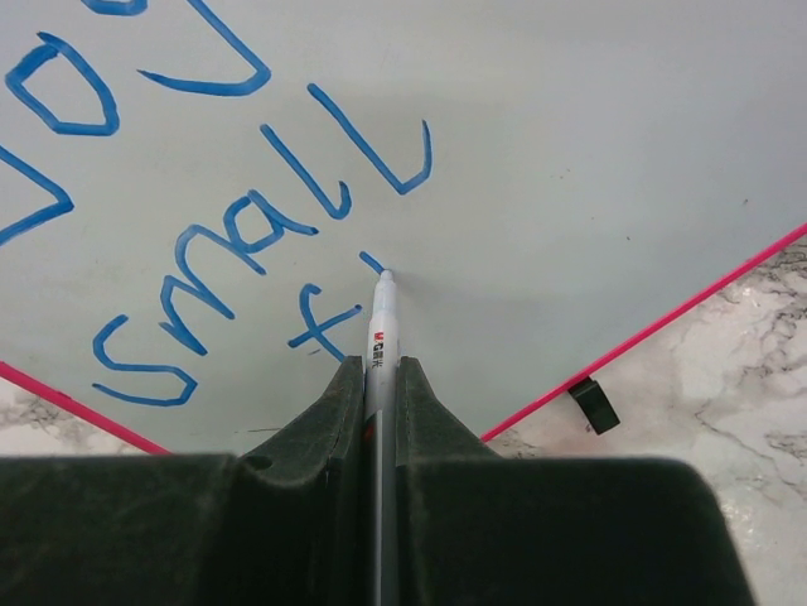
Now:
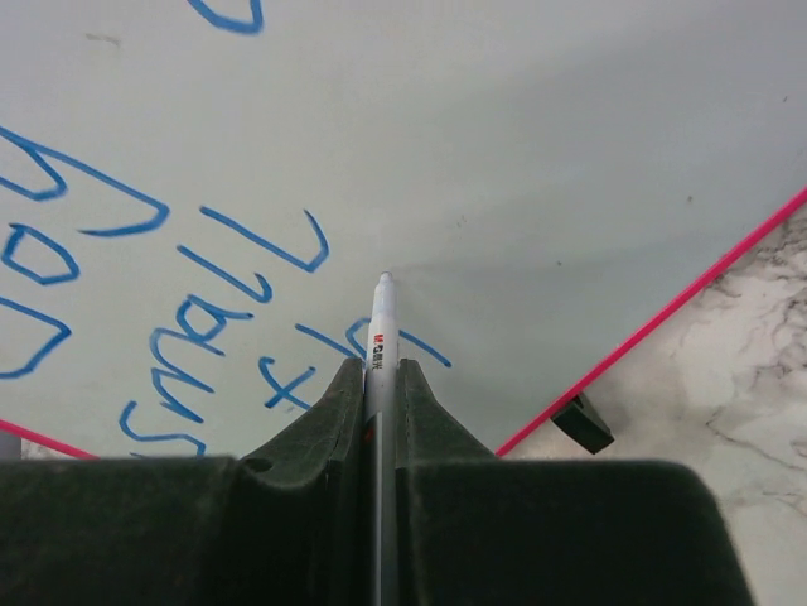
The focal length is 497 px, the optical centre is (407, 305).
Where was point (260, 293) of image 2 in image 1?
[336, 206]
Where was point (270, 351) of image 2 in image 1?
[320, 279]
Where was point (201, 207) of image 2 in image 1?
[309, 84]
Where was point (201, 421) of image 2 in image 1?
[203, 353]
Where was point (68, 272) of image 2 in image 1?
[102, 123]
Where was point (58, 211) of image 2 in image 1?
[121, 35]
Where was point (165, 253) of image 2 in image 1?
[243, 130]
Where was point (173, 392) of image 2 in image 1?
[182, 310]
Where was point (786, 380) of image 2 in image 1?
[767, 380]
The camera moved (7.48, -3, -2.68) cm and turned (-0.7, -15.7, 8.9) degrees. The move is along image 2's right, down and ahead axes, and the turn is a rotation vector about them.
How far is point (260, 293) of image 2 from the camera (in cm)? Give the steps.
In image 1: (336, 206)
Lens distortion: small
With the camera's turn undone = (336, 206) rotated by (0.7, 15.7, -8.9) degrees = (458, 202)
Disparity in x = 458 − 260 = 198 px
Pixels from centre = 458 − 407 = 51 px
Depth = (focal length × move right − pixels from centre × move ahead) / disparity = (497 × 7.48 − 51 × (-2.68)) / 198 = (3717.56 − (-136.68)) / 198 = 3854.24 / 198 = 19.5 cm
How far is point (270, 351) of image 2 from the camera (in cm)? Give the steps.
In image 1: (320, 279)
Lens distortion: small
With the camera's turn undone = (320, 279) rotated by (0.7, 15.7, -8.9) degrees = (453, 276)
Disparity in x = 453 − 270 = 183 px
Pixels from centre = 453 − 407 = 46 px
Depth = (focal length × move right − pixels from centre × move ahead) / disparity = (497 × 7.48 − 46 × (-2.68)) / 183 = (3717.56 − (-123.28)) / 183 = 3840.84 / 183 = 21.0 cm
